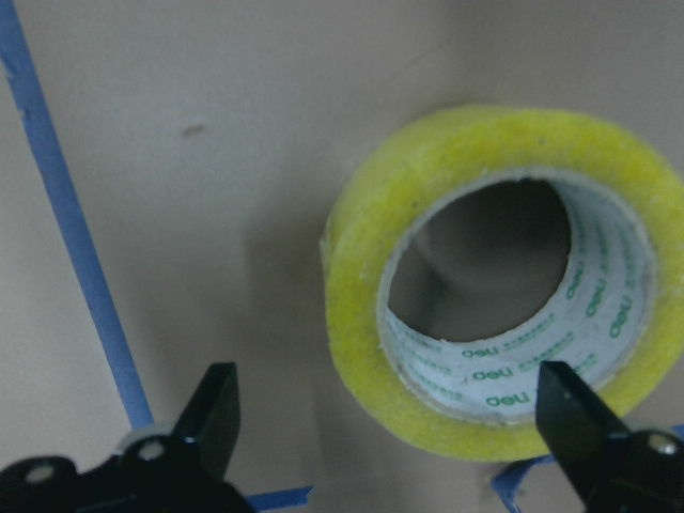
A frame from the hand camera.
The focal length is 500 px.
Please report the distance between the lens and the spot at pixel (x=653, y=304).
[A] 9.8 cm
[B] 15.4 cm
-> B
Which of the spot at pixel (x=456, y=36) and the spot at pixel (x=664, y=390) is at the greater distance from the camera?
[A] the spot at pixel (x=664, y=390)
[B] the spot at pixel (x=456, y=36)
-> A
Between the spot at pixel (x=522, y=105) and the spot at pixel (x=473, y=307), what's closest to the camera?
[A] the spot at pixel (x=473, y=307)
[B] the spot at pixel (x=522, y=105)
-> B
